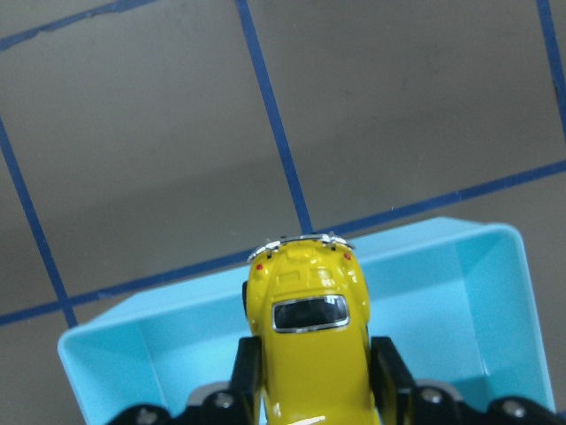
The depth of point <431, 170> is 14 in.
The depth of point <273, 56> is 14 in.
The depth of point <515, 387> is 13 in.
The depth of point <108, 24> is 14 in.
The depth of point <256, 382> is 5 in.
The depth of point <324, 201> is 14 in.
